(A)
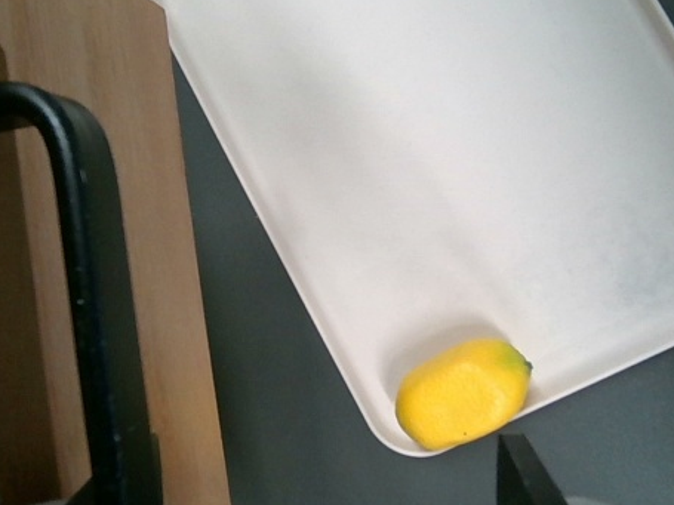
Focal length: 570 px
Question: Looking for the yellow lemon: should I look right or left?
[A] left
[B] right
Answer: B

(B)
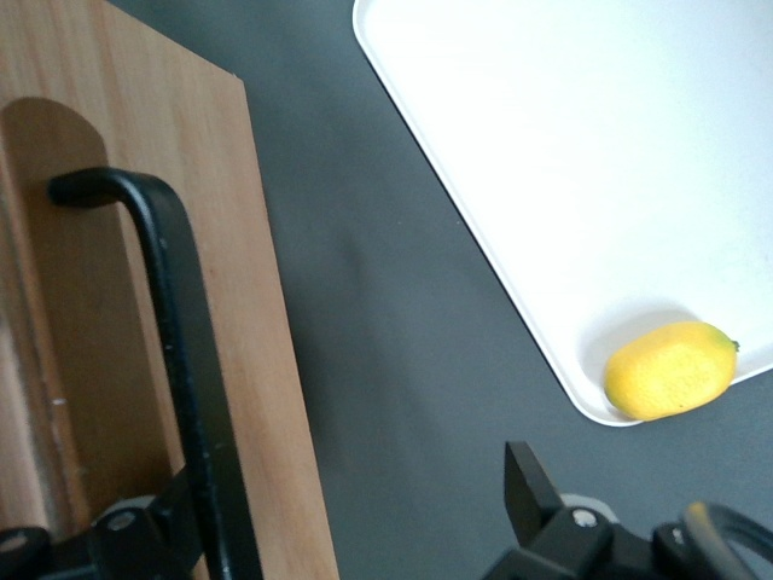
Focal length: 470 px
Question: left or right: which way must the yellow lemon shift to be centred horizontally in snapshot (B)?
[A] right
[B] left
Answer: B

